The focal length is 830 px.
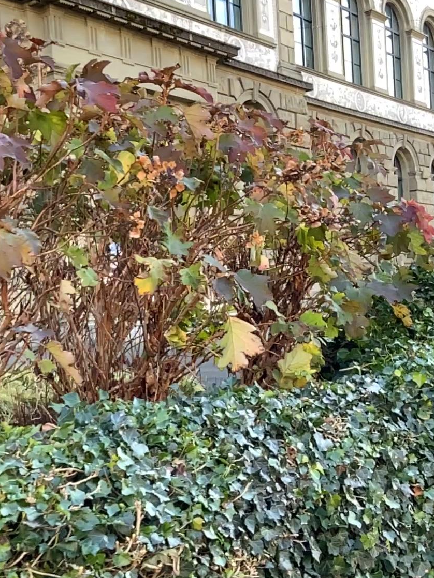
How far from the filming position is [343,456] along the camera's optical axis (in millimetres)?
2773

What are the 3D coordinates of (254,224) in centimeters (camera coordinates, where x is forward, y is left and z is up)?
(323, -15, 25)

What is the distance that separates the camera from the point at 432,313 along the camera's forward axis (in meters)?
4.30

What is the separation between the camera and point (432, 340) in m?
3.83

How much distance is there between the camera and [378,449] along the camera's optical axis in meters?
2.93

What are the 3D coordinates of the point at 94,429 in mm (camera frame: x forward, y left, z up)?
(2302, 337, -390)

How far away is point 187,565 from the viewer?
202 centimetres

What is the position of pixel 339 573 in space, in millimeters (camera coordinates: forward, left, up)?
(2560, -381, -885)

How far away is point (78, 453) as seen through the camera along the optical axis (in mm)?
2137

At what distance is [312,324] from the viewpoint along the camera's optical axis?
344 centimetres

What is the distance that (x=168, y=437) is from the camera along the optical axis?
2.40 m

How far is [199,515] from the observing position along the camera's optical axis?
215cm
